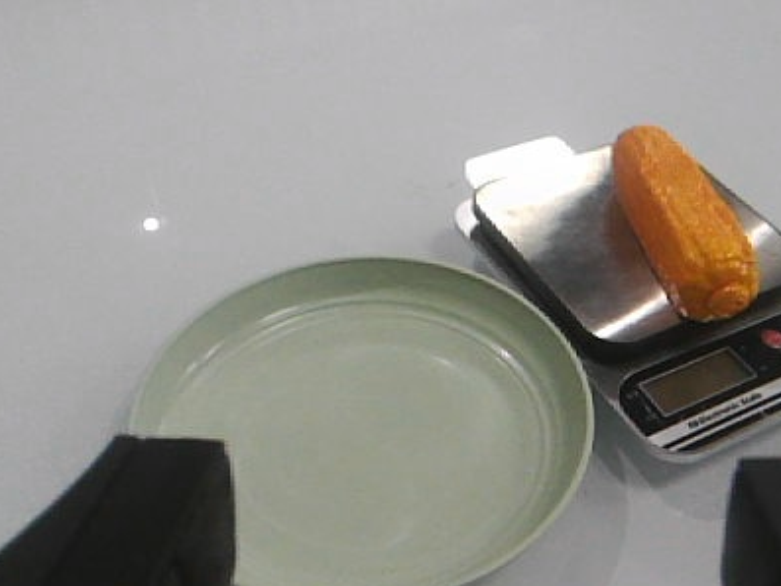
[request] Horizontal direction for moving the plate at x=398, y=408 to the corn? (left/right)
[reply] right
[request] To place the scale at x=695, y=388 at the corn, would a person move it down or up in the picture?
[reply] up
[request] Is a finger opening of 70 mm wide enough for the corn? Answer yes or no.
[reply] Yes
